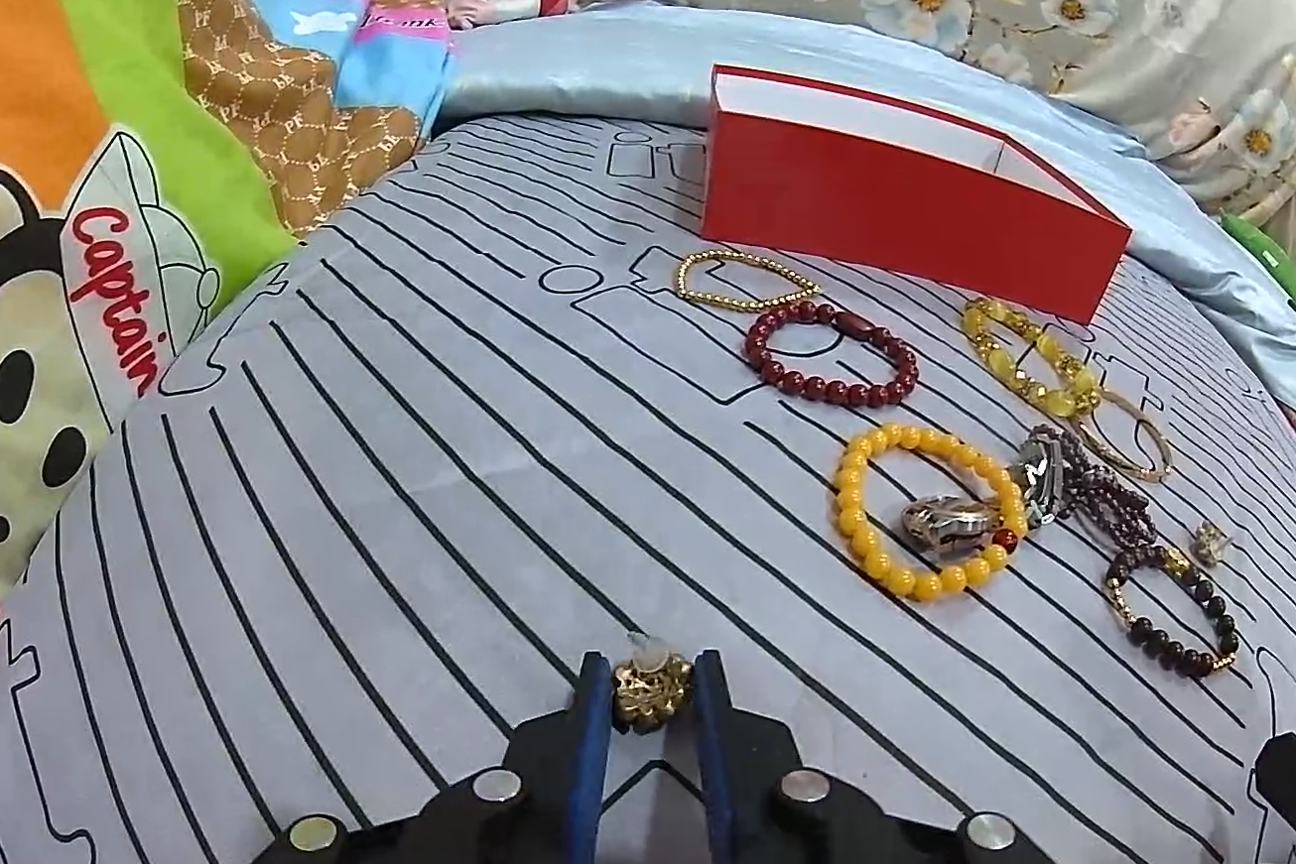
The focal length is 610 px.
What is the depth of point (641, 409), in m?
0.186
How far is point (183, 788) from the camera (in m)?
0.097
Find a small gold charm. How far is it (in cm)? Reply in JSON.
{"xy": [651, 682], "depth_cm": 12.5}
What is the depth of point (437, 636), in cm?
13.2
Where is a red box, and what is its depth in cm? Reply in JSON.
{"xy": [817, 168], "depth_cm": 23.6}
